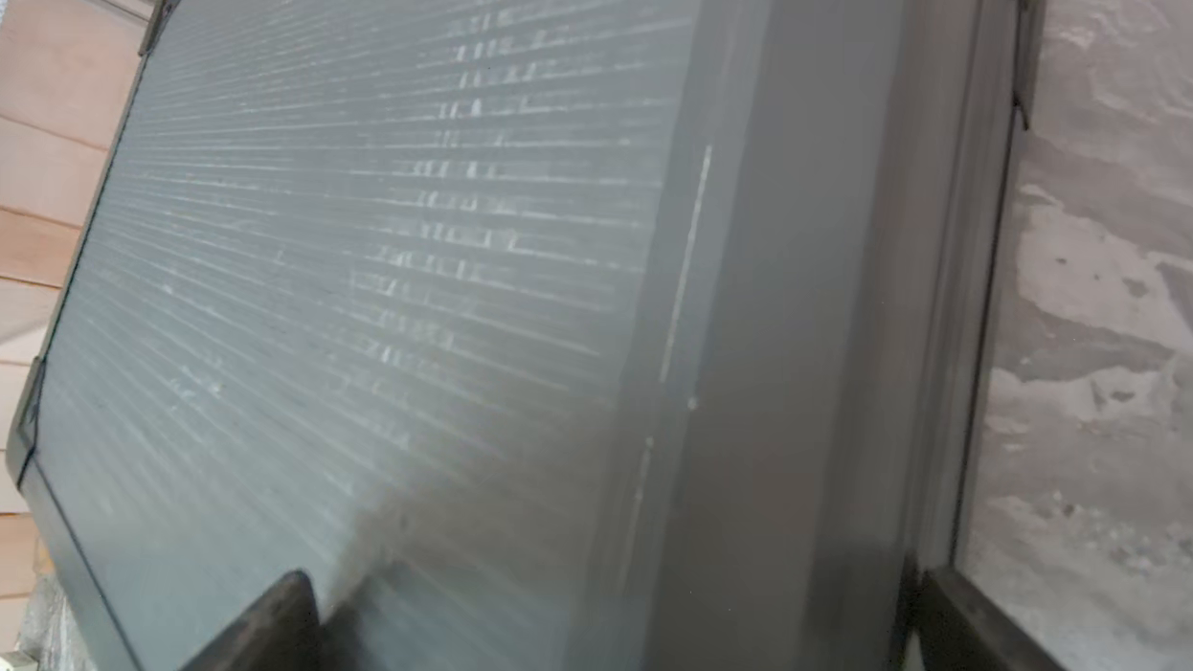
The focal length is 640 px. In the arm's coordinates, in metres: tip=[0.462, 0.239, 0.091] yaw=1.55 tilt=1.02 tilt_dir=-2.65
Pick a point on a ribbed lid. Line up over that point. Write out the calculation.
Ribbed lid: pixel (389, 173)
Going straight down, the gripper lands at: (628, 609)
Gap right in the image ≈ -0.036 m
Gap up in the image ≈ 0.068 m
Image right, in the arm's axes = (cos(yaw), sin(yaw)) = (cos(1.55), sin(1.55)) = (0.021, 1.000)
Image up, in the arm's axes = (-sin(yaw), cos(yaw)) = (-1.000, 0.021)
Move = gap right × image right + gap up × image up = -0.036 × (0.021, 1.000) + 0.068 × (-1.000, 0.021) = (-0.069, -0.035) m
Goal = tip + move = (0.462, 0.239) + (-0.069, -0.035) = (0.393, 0.204) m
Length of the move = √((-0.069)² + (-0.035)²) = 0.077 m
Lined up before moving (within 0.02 m)? 0.077 ≥ 0.02, so no
